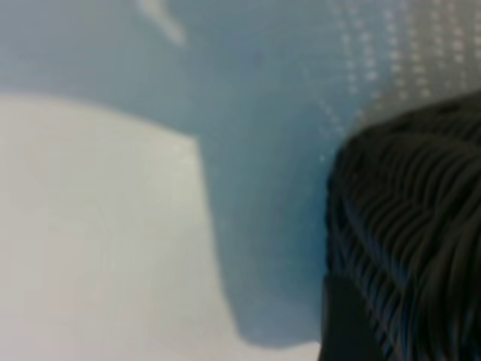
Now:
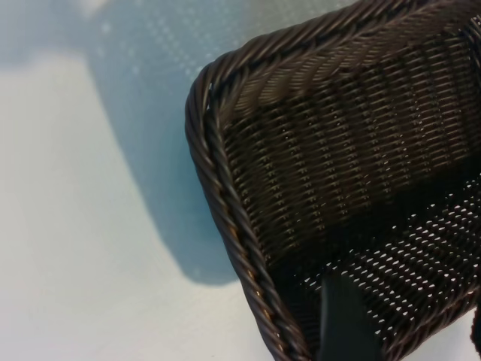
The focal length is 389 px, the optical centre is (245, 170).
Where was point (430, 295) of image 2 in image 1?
out of view
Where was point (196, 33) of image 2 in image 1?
[337, 23]
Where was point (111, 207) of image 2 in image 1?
[130, 265]
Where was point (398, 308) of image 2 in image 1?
out of view
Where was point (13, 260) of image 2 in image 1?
out of view
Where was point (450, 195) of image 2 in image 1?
out of view
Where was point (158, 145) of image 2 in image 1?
[222, 187]
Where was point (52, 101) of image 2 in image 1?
[68, 104]
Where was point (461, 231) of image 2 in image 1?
out of view
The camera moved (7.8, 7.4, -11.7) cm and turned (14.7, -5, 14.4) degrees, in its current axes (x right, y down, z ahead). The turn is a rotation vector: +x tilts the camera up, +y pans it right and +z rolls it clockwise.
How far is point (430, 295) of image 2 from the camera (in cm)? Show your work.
Match in image 1: out of view, so can't triangulate
Depth by eye ≈ 27.6 cm
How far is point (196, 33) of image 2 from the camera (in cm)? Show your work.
Match in image 1: (337, 23)
Lens distortion: small
With the camera's turn undone = (337, 23) rotated by (-14.7, 5, -14.4) degrees = (340, 105)
Disparity in x = 340 - 196 = 144 px
Pixels from centre = 340 - 245 = 95 px
Depth = (focal length × move right - pixels from centre × move ahead) / disparity = (389 × 7.8 - 95 × (-11.7)) / 144 = (3034.2 - (-1111.5)) / 144 = 4145.7 / 144 = 28.8 cm
